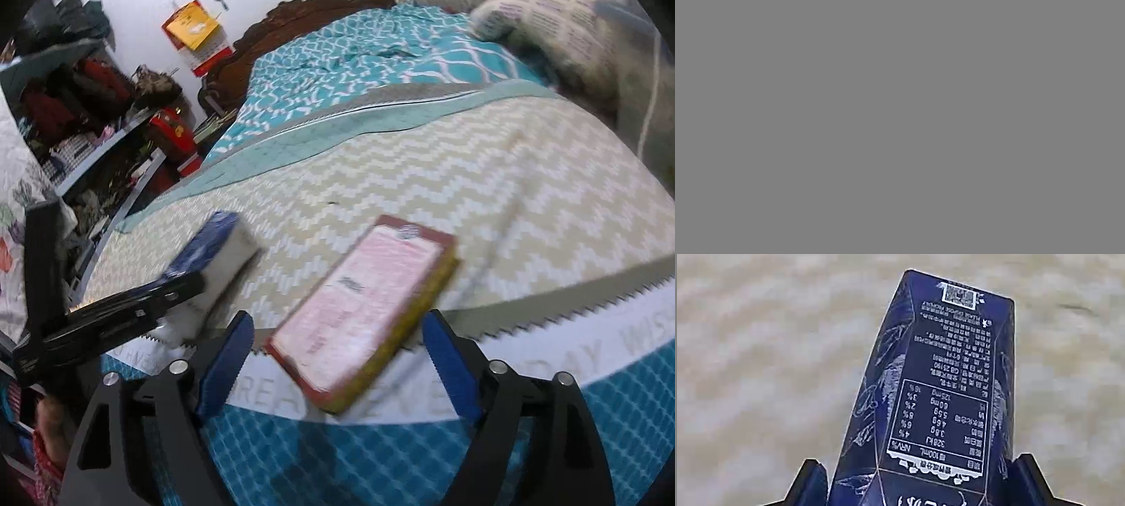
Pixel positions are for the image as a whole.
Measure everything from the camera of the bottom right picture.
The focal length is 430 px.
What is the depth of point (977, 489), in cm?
10.2
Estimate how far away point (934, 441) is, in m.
0.107
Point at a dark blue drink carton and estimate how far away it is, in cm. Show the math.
Position in the image: (931, 449)
Endpoints: (832, 477), (1006, 500)
Span in the image = √((1006 − 832)² + (500 − 477)²) = 176 px
Physical span ≈ 4.4 cm
Distance from the camera = focal length × physical span ÷ span in the image = 430 × 4.4 ÷ 176 = 10.8 cm
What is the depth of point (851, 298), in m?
0.211
